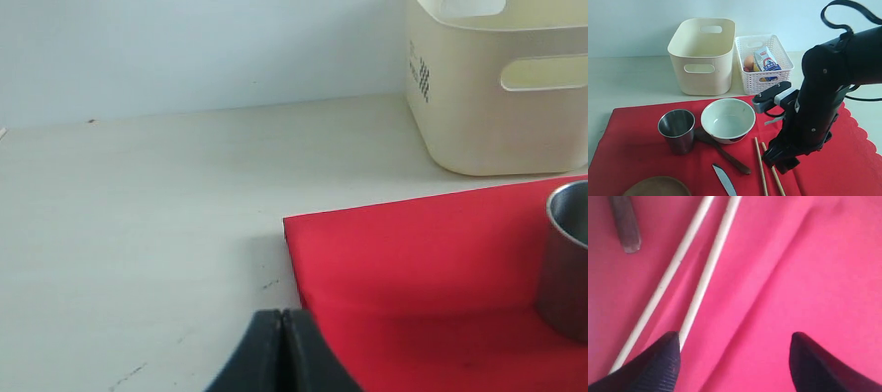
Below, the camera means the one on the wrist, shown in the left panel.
* **L/R offset to the cup at 570,258:** Right: 16 cm
* **end effector to the cup at 570,258 axial:** 15 cm
